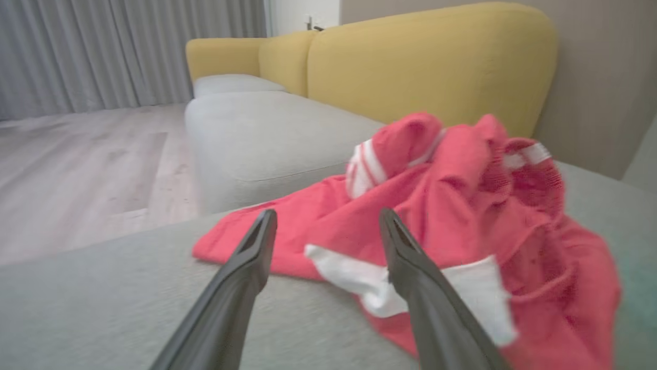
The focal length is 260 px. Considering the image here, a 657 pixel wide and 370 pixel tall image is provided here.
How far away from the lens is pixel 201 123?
86.0 centimetres

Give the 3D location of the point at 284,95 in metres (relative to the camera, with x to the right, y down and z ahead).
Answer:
(-0.215, -0.435, 1.268)

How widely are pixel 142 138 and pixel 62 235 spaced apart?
1.166 metres

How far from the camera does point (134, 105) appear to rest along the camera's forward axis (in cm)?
287.5

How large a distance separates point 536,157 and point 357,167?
5.68 inches

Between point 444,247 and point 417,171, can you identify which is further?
point 417,171

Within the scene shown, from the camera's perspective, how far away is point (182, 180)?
1231mm

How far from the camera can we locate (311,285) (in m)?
0.201

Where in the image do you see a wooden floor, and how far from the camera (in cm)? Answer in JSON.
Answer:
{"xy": [69, 169], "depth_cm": 132.9}

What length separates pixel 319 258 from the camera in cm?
18.1

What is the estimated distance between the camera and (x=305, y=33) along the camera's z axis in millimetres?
1577

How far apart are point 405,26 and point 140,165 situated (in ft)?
4.740

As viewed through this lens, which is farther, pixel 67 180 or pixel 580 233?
pixel 67 180

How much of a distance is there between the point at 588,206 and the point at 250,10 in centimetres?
365.1

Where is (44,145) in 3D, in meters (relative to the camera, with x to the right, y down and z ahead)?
(-1.976, -0.279, 1.689)

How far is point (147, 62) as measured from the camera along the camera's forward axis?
110.05 inches

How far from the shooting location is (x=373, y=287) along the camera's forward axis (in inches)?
6.51
